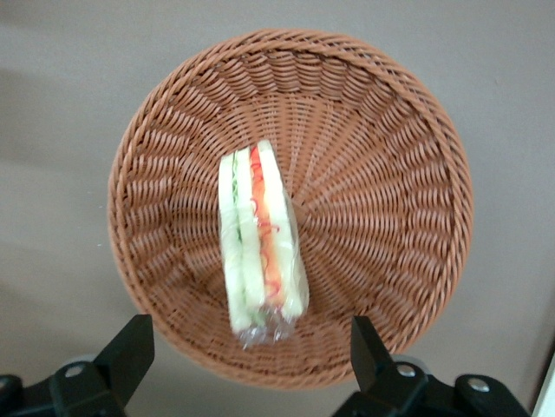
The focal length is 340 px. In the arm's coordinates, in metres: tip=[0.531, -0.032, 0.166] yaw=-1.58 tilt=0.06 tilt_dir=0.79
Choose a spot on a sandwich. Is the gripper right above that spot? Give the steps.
Sandwich: at (261, 248)
Spot straight below the gripper: (262, 288)
Gap right in the image ≈ -0.002 m
Gap up in the image ≈ 0.021 m
Image right, in the arm's axes = (cos(yaw), sin(yaw)) = (cos(-1.58), sin(-1.58)) = (-0.009, -1.000)
Image up, in the arm's axes = (-sin(yaw), cos(yaw)) = (1.000, -0.009)
Move = gap right × image right + gap up × image up = -0.002 × (-0.009, -1.000) + 0.021 × (1.000, -0.009) = (0.021, 0.002) m
New position = tip + move = (0.531, -0.032) + (0.021, 0.002) = (0.552, -0.030) m
Distance to move = √(0.021² + 0.002²) = 0.021 m
Lined up (within 0.02 m)? 0.021 ≥ 0.02, so no
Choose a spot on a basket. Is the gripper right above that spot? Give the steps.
Basket: at (390, 218)
Spot straight below the gripper: (262, 288)
Gap right in the image ≈ 0.108 m
Gap up in the image ≈ 0.028 m
Image right, in the arm's axes = (cos(yaw), sin(yaw)) = (cos(-1.58), sin(-1.58)) = (-0.009, -1.000)
Image up, in the arm's axes = (-sin(yaw), cos(yaw)) = (1.000, -0.009)
Move = gap right × image right + gap up × image up = 0.108 × (-0.009, -1.000) + 0.028 × (1.000, -0.009) = (0.027, -0.108) m
New position = tip + move = (0.531, -0.032) + (0.027, -0.108) = (0.558, -0.140) m
Distance to move = √(0.027² + (-0.108)²) = 0.111 m
Lined up (within 0.02 m)? 0.111 ≥ 0.02, so no
